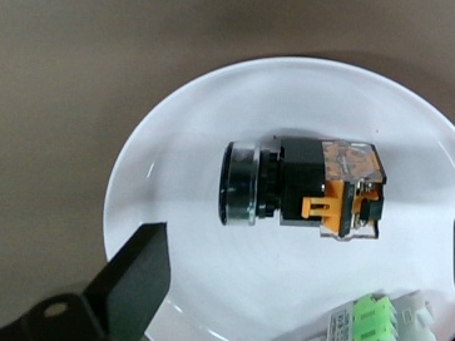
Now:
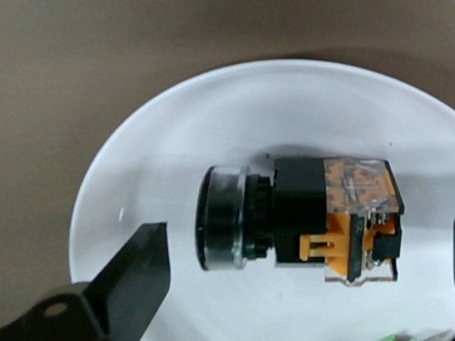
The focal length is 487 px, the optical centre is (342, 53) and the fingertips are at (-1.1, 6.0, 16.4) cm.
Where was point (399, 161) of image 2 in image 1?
[383, 144]
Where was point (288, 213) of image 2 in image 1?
[294, 180]
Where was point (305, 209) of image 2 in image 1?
[308, 177]
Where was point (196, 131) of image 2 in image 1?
[215, 114]
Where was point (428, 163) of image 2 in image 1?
[406, 148]
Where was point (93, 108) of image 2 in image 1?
[128, 92]
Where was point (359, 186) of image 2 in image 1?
[350, 162]
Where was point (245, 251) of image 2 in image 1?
[257, 210]
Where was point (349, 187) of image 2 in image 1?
[342, 162]
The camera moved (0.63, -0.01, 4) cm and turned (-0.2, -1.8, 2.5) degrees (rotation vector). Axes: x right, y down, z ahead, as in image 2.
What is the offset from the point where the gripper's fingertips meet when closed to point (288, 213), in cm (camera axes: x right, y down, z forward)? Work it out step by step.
Match in image 1: (294, 180)
Lens distortion: small
Corrected for the turn = (294, 180) rotated by (0.2, 1.8, -2.5) degrees = (315, 180)
Disparity in y = 180 - 213 = -33 px
Pixels from centre = 180 - 53 = 127 px
Depth = (focal length * move down - pixels from centre * move ahead) / disparity = (487 * (-0.01) - 127 * 4) / (-33) = (-4.87 - 508) / (-33) = -512.87 / (-33) = 15.5 cm
Right of the camera = (x - centre x) * depth / focal length = (288 - 342) * 15.5 / 487 = -1.7 cm
Down from the camera = (y - centre y) * depth / focal length = (213 - 53) * 15.5 / 487 = 5.1 cm
Offset = (right, down, depth) - fingertips = (-1.7, 5.1, 15.5) - (-1.1, 6.0, 16.4) = (-0.6, -0.9, -0.9) cm
Is that point where the fingertips would close? yes
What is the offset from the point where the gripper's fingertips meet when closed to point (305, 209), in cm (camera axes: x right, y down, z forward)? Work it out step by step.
Match in image 1: (308, 177)
Lens distortion: small
Corrected for the turn = (308, 177) rotated by (0.2, 1.8, -2.5) degrees = (329, 176)
Disparity in y = 176 - 209 = -33 px
Pixels from centre = 176 - 53 = 123 px
Depth = (focal length * move down - pixels from centre * move ahead) / disparity = (487 * (-0.01) - 123 * 4) / (-33) = (-4.87 - 492) / (-33) = -496.87 / (-33) = 15.1 cm
Right of the camera = (x - centre x) * depth / focal length = (305 - 342) * 15.1 / 487 = -1.1 cm
Down from the camera = (y - centre y) * depth / focal length = (209 - 53) * 15.1 / 487 = 4.8 cm
Offset = (right, down, depth) - fingertips = (-1.1, 4.8, 15.1) - (-1.1, 6.0, 16.4) = (0.0, -1.2, -1.3) cm
Is that point where the fingertips would close? maybe
